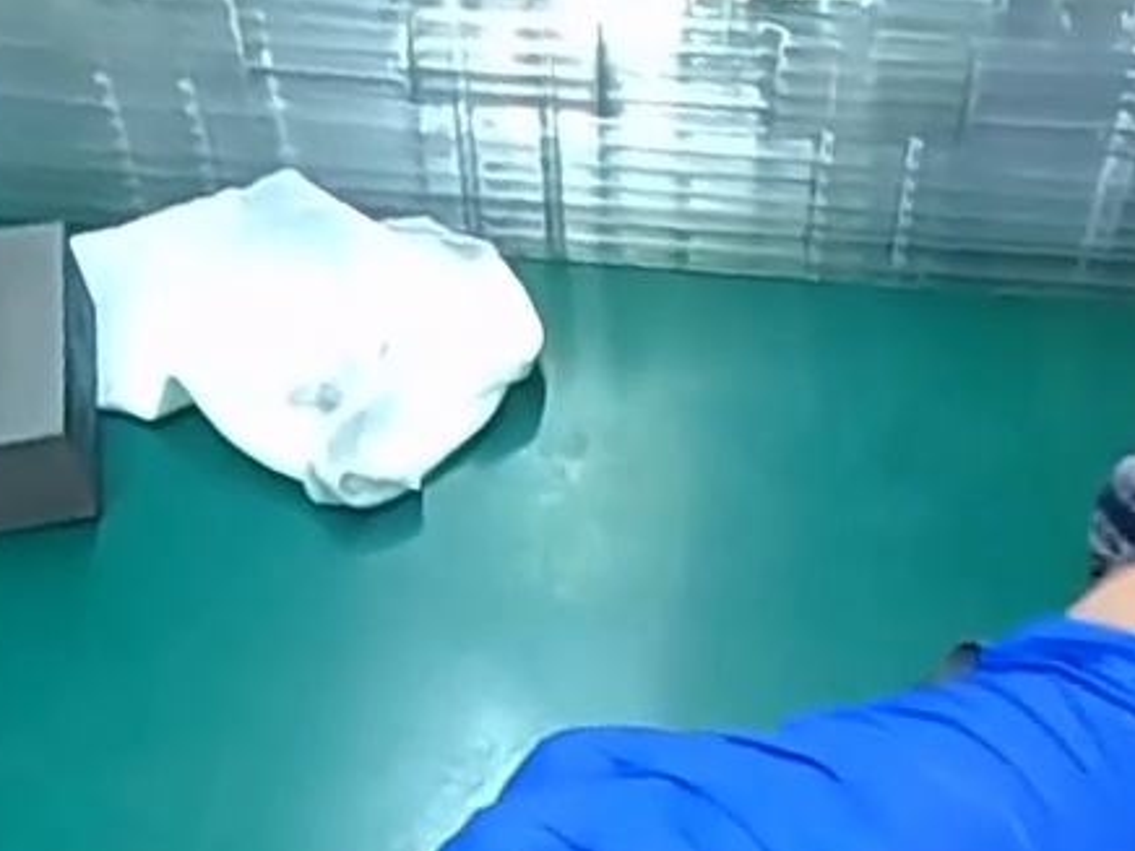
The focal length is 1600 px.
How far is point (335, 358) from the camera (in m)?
0.36
